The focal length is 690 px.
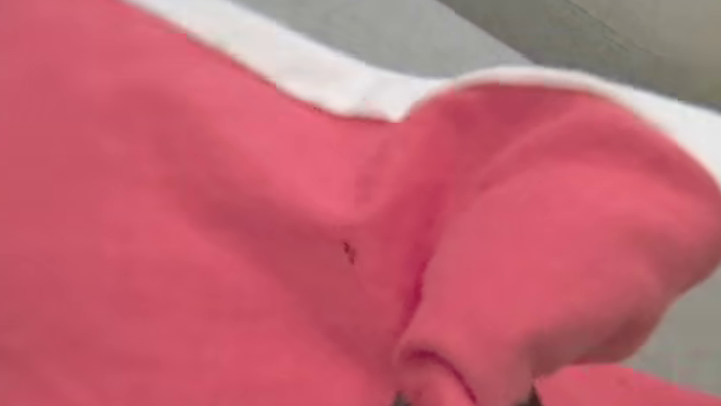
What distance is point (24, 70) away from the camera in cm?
21.4

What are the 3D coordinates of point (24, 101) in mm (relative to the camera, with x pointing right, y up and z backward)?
(-90, 26, -207)

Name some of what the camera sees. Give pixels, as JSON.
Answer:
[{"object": "garment", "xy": [50, 324]}]

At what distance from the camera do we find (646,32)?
435mm

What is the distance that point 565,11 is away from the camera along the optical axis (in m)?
0.423

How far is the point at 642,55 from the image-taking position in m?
0.431

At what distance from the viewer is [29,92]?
209 millimetres

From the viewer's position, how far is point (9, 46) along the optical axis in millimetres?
218

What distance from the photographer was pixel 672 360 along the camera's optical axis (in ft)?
0.822

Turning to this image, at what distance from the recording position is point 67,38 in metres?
0.225
